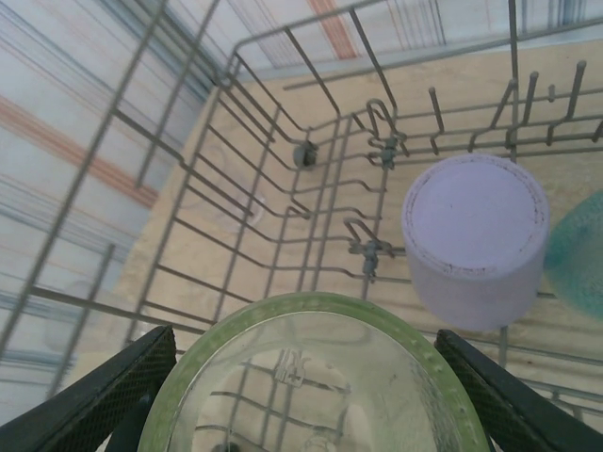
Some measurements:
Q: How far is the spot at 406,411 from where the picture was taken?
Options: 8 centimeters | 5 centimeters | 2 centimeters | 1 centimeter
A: 8 centimeters
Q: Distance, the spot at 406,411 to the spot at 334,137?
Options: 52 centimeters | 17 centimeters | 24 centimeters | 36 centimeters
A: 36 centimeters
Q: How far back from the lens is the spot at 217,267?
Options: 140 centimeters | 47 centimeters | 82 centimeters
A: 47 centimeters
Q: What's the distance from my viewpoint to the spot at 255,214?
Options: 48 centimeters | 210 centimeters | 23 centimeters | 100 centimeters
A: 48 centimeters
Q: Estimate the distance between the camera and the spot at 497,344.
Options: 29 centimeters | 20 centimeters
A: 29 centimeters
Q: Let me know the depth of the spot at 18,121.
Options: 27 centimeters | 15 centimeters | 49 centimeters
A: 49 centimeters
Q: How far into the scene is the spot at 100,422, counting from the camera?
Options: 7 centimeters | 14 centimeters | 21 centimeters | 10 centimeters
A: 7 centimeters
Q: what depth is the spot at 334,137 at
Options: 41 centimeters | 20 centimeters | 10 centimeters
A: 41 centimeters
